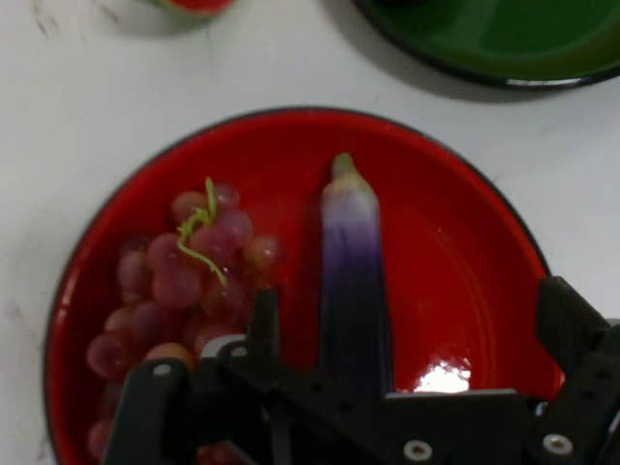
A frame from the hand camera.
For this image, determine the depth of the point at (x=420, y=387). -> Roughly 28.5 cm
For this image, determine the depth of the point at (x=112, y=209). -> Roughly 27.1 cm
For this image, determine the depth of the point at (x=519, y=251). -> Roughly 27.7 cm
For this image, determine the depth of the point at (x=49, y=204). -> Roughly 30.7 cm
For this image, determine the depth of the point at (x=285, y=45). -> Roughly 32.8 cm
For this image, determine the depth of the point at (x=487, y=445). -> Roughly 10.0 cm
